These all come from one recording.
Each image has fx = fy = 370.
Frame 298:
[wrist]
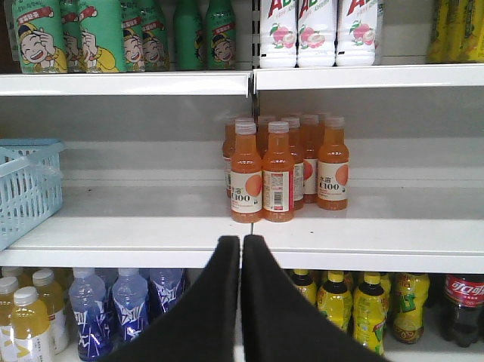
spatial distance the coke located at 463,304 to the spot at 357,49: 0.575 metres
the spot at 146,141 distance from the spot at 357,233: 0.560 metres
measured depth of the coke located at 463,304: 0.779 metres
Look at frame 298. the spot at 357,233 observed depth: 0.683 metres
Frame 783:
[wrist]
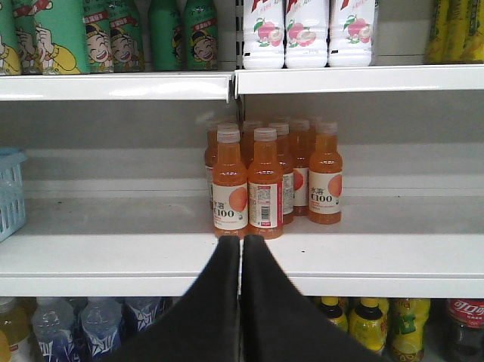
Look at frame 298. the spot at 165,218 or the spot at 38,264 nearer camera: The spot at 38,264
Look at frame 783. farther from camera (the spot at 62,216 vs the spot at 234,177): The spot at 62,216
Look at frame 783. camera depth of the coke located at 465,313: 0.715 metres
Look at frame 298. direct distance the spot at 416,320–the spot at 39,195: 0.816 metres
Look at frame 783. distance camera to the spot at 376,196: 0.865 metres
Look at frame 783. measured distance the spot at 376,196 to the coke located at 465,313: 0.283 metres
